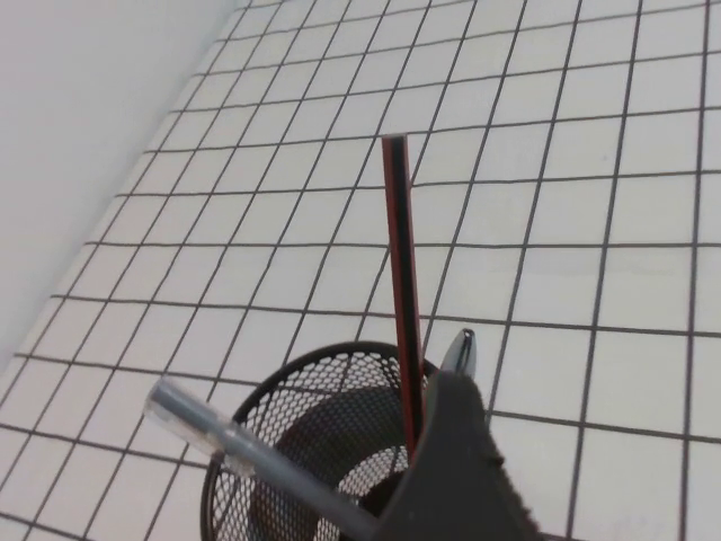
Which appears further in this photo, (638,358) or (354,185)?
(354,185)

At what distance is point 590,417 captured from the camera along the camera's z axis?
27.9 centimetres

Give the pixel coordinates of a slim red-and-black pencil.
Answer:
(400, 283)

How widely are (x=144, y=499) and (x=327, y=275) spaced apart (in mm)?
152

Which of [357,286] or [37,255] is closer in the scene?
[357,286]

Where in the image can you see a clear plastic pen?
(208,428)

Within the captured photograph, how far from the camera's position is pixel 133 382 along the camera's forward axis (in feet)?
1.28

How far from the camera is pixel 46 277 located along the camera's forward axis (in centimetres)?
46.9

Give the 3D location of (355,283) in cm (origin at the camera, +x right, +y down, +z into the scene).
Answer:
(0.1, 0.3, 38.3)

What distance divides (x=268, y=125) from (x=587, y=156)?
0.23 metres

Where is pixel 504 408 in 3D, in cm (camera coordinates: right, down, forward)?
(6.4, 5.6, 29.4)

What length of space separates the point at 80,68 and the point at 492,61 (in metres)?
0.29

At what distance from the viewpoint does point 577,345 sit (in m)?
0.30

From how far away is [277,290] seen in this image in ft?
1.32

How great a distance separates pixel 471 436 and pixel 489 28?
445mm

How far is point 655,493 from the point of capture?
251 mm

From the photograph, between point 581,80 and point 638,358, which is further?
point 581,80

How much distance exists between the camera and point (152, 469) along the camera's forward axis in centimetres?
34.6

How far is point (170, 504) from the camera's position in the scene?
0.33m
